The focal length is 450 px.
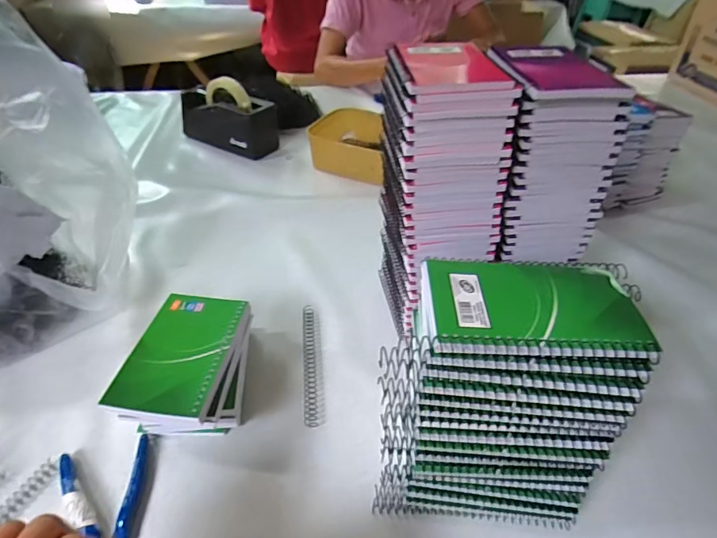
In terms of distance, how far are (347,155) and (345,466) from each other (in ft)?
1.762

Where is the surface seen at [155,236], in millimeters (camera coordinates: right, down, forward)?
(-305, -49, 674)

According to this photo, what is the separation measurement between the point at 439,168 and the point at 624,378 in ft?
0.695

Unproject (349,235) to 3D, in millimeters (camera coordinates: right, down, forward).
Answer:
(-13, -50, 665)

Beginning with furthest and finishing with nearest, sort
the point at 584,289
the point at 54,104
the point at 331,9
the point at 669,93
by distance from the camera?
the point at 669,93, the point at 331,9, the point at 54,104, the point at 584,289

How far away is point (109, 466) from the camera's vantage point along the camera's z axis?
0.391m

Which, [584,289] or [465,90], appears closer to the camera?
[584,289]

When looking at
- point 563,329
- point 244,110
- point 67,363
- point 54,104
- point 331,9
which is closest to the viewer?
point 563,329

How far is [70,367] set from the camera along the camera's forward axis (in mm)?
473

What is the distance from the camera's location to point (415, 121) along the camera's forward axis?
35.9 cm

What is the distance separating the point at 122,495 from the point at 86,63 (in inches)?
61.17

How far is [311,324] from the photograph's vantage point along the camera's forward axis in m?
0.528

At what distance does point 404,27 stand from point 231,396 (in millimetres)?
1170

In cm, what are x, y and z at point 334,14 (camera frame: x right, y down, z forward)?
(-6.3, -66.6, 117.8)

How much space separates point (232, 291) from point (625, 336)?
442 mm

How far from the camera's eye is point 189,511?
37.3 cm

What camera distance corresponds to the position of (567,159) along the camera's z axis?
399 mm

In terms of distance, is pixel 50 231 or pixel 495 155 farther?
pixel 50 231

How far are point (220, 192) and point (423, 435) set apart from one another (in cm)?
61.4

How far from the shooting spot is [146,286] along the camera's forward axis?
0.573 meters

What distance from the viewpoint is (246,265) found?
0.618 metres

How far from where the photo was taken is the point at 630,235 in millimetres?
775

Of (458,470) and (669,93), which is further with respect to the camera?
(669,93)
